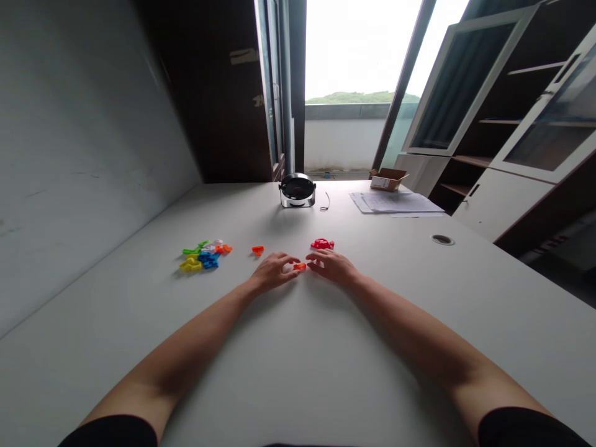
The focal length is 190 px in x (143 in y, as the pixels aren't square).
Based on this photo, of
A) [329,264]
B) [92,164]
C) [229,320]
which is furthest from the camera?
[92,164]

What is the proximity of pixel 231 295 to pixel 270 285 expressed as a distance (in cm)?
8.6

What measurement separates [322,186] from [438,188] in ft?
5.072

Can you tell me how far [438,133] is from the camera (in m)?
1.773

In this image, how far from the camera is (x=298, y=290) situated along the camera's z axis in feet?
1.493

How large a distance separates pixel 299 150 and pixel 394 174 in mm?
1193

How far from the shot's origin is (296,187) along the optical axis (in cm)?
77.2

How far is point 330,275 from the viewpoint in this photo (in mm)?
467

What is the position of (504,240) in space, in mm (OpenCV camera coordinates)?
(1582, 173, 1525)

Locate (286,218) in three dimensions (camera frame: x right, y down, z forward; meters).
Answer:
(-0.046, -0.027, 0.780)

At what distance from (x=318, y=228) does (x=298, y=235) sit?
0.301 feet

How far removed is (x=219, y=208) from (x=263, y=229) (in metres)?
0.289

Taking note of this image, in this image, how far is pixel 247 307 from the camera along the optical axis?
1.298ft

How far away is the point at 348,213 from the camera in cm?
79.9

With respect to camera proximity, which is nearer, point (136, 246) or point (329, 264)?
point (329, 264)

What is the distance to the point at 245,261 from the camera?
1.835ft

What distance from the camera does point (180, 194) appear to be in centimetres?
96.0

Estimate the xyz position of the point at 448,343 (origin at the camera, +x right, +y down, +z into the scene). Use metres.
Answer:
(0.221, 0.236, 0.293)

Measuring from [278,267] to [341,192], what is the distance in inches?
27.51

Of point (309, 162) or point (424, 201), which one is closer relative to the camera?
point (424, 201)

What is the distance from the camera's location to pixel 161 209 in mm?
838

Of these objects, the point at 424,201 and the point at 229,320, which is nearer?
the point at 229,320

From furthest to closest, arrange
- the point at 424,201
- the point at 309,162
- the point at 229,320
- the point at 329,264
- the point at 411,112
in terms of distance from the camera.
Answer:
the point at 309,162, the point at 411,112, the point at 424,201, the point at 329,264, the point at 229,320
